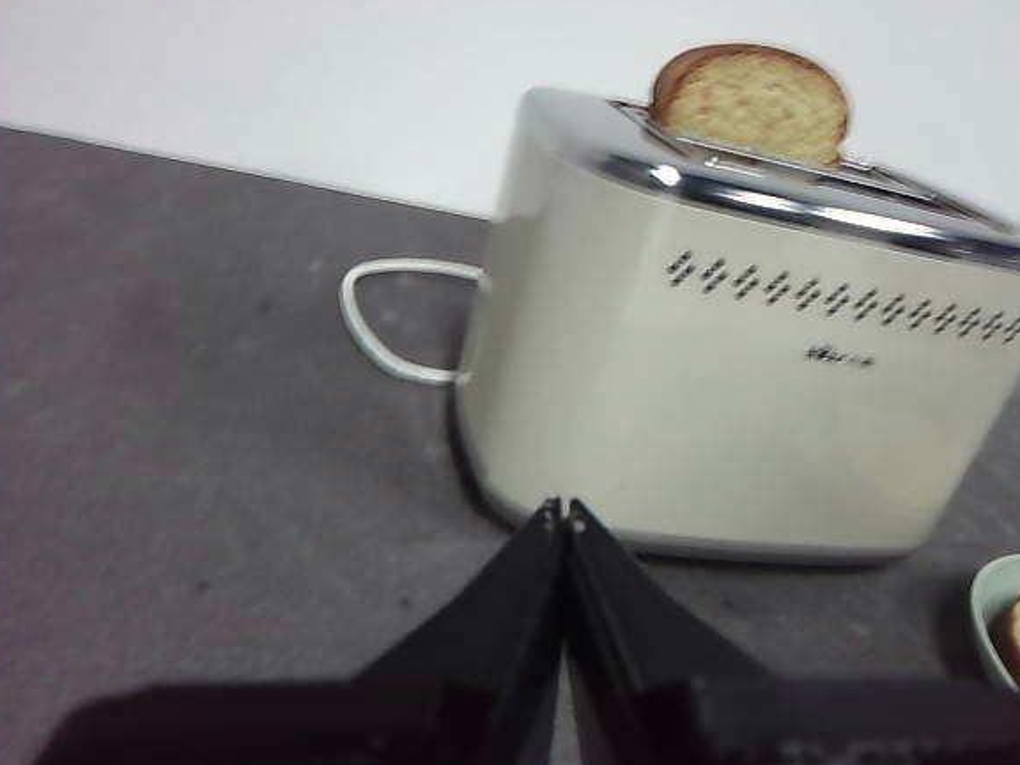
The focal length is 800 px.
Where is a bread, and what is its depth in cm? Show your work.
Location: (748, 96)
Edges: (659, 75), (848, 118)
Size in the image = sqrt((848 - 659)**2 + (118 - 75)**2) = 194 px
Actual size ~ 9.6 cm
Depth = focal length * actual size / size in the image = 800 * 9.6 / 194 = 39.6 cm
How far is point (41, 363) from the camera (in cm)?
38.7
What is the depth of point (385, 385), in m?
0.454
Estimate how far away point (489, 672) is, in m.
0.080
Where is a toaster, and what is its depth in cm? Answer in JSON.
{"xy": [758, 355], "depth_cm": 31.8}
